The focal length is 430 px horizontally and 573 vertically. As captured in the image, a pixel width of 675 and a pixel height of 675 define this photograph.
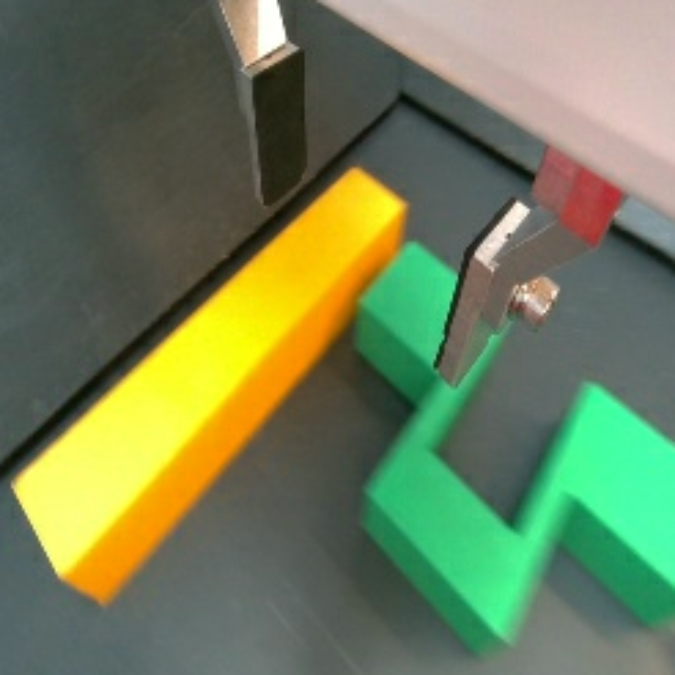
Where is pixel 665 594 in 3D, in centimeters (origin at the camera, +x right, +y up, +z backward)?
(12.4, -7.3, -16.1)

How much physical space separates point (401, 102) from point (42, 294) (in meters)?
0.27

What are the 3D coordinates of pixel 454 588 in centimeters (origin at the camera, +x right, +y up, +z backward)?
(4.2, -6.8, -15.4)

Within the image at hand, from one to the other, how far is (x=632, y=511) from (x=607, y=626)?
40 millimetres

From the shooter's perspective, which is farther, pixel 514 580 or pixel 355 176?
pixel 355 176

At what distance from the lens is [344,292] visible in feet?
0.73

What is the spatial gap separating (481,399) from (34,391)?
0.22m

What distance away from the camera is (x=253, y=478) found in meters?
0.20

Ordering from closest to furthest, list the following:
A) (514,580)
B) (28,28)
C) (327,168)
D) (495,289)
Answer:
(495,289), (514,580), (28,28), (327,168)

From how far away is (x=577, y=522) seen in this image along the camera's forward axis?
177 millimetres

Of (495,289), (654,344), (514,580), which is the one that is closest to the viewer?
(495,289)

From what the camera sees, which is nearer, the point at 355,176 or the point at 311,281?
the point at 311,281

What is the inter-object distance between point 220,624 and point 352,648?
5.4 cm

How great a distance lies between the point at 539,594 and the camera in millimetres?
182

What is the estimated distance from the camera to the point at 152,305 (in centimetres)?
23.0

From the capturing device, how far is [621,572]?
17.2cm

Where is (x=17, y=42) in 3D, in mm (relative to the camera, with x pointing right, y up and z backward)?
(-132, 92, -176)

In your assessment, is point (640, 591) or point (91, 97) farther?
point (91, 97)

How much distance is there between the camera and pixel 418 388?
212mm

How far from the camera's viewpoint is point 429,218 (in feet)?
0.94

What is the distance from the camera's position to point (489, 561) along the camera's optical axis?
158 millimetres

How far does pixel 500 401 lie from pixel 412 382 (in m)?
0.05

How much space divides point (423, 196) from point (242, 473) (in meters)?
0.19
